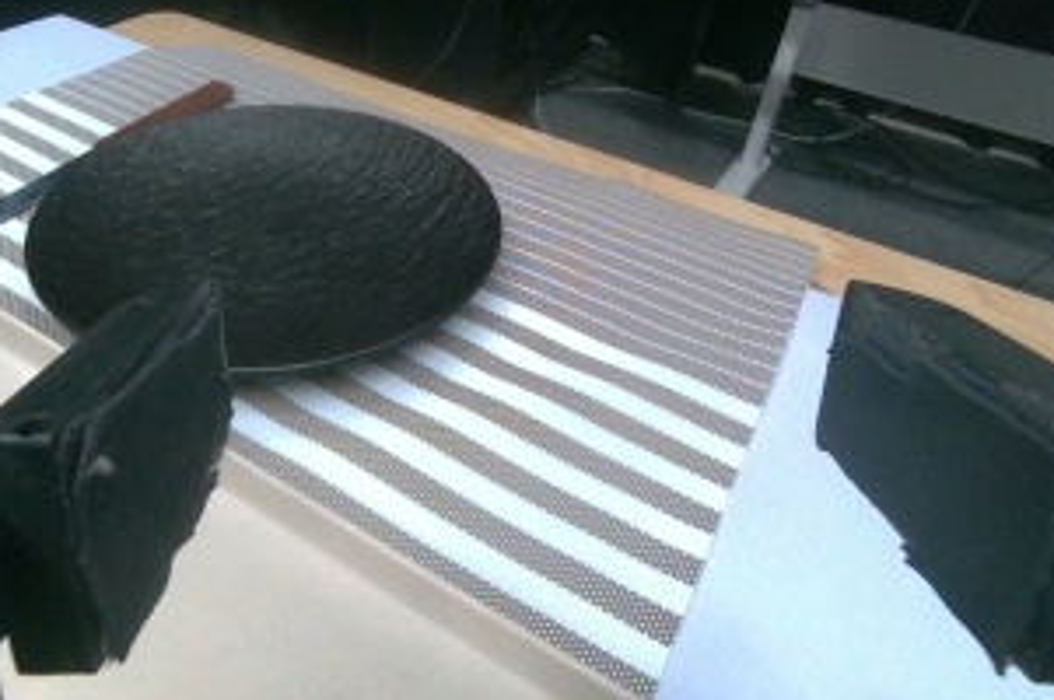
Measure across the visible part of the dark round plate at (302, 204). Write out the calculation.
Physical size ≈ 20.2 cm
Edges: (26, 253), (497, 224)
Size in pixels = √((497 - 26)² + (253 - 224)²) = 472 px
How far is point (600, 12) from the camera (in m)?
2.044
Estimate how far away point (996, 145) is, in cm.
183.6
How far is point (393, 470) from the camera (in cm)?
26.8
